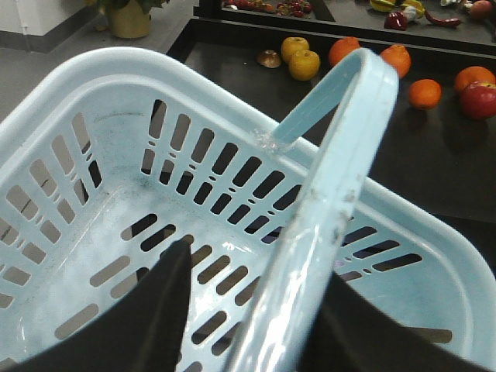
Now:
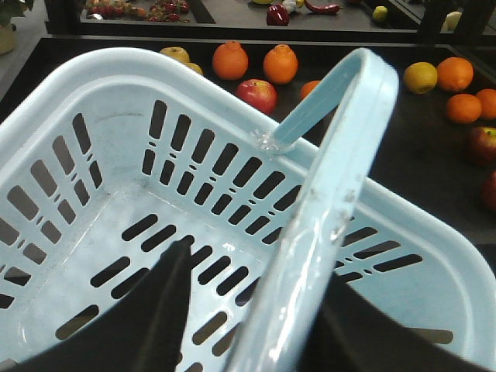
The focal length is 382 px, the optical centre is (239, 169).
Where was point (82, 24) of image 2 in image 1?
[222, 11]
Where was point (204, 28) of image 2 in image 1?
[326, 24]
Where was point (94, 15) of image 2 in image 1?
[231, 6]
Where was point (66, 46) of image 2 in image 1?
[208, 27]
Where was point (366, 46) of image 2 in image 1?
[482, 56]
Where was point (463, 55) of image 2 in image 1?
out of view
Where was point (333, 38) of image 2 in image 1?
[449, 46]
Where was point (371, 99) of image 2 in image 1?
moved
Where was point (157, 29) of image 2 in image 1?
[284, 21]
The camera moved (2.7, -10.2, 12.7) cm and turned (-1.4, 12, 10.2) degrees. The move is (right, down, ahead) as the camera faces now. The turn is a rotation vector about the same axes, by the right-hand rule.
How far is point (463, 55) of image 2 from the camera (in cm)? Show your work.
In image 1: out of view, so can't triangulate
Estimated depth ≈ 109.3 cm
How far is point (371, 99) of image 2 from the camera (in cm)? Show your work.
In image 1: it moved, so can't triangulate
Estimated depth ≈ 11.0 cm
